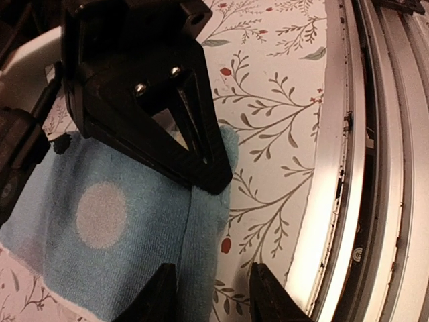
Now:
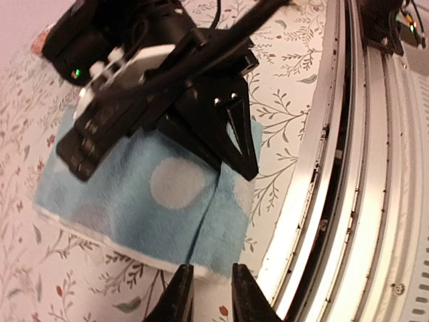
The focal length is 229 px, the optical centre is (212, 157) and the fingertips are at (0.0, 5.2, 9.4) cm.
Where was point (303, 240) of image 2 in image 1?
[330, 282]
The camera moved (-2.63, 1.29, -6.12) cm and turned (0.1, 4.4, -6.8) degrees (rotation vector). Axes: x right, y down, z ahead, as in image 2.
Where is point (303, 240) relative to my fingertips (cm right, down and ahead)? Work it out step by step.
Same point in image 1: (330, 282)
Lens distortion: too large to triangulate
Depth ≈ 16.5 cm
Right of the camera ≈ 7.3 cm
Down from the camera ≈ 6.6 cm
Offset = (right, down, depth) − fingertips = (7.3, 6.6, 16.5) − (0.0, 5.2, 9.4) = (7.3, 1.4, 7.1) cm
Between the fingers? no
